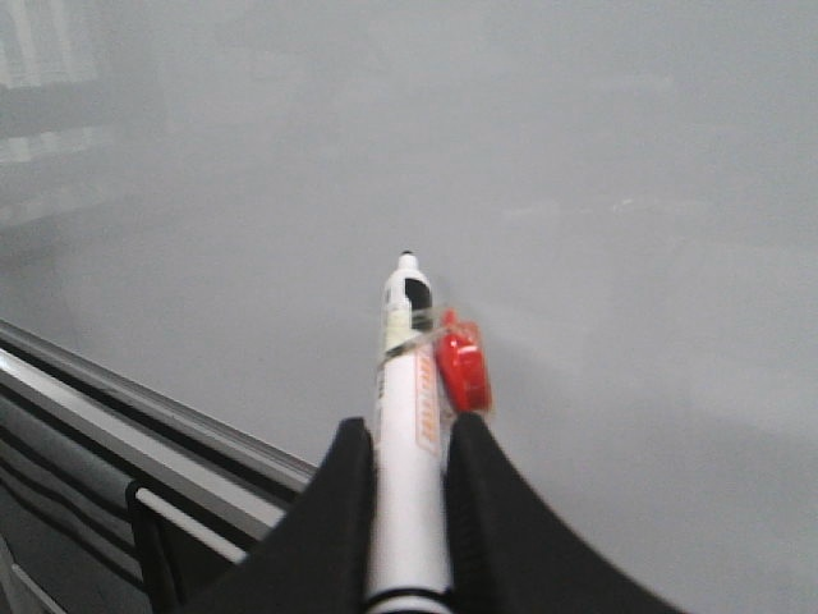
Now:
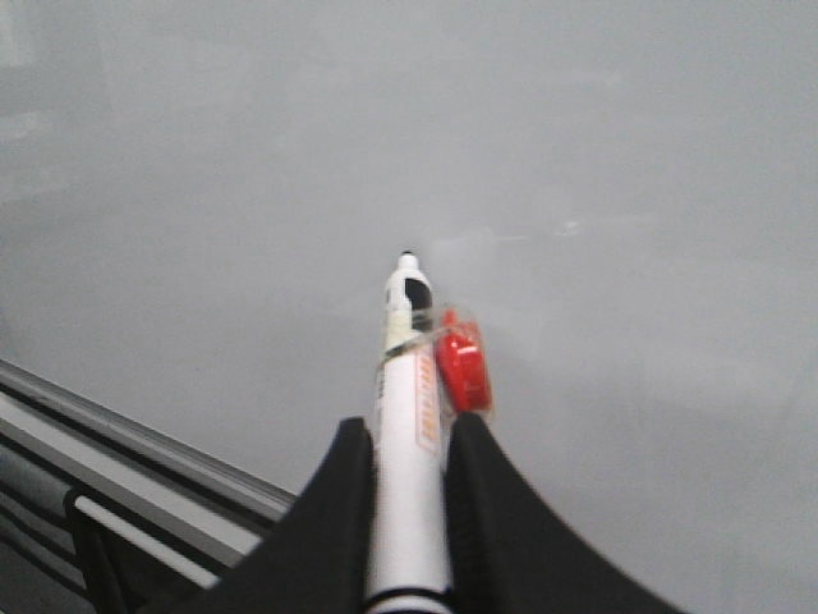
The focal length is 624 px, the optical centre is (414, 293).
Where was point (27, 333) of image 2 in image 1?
[97, 330]
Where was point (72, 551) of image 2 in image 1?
[130, 543]
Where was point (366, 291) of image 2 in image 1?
hidden
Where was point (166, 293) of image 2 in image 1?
[228, 288]
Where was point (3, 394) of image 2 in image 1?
[68, 387]
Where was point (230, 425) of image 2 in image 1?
[285, 413]
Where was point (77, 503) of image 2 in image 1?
[138, 495]
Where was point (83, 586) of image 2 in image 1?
[140, 577]
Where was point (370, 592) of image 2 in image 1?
on the gripper
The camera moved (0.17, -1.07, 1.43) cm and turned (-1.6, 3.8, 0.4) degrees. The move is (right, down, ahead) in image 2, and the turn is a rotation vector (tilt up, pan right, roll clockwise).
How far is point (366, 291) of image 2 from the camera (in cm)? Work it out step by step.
Match in image 1: hidden, so can't triangulate
Estimated depth ≈ 23.2 cm
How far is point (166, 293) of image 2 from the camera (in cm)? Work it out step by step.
Match in image 1: (228, 288)
Lens distortion: small
Without the rotation = (228, 288) rotated by (1.6, -3.8, -0.4) degrees = (182, 272)
Parallax in y = 272 - 293 = -21 px
Pixels from centre = 272 - 293 = -21 px
Depth = (focal length × move down - pixels from centre × move ahead) / parallax = (624 × (-1.07) - (-21) × 1.43) / (-21) = (-667.68 - (-30.03)) / (-21) = -637.65 / (-21) = 30.4 cm
